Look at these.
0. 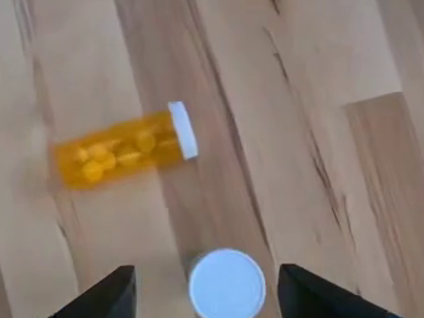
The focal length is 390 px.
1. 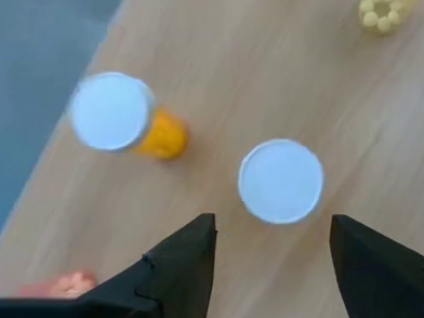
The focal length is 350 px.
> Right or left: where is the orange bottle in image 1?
Right.
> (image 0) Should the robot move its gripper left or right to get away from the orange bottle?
Right.
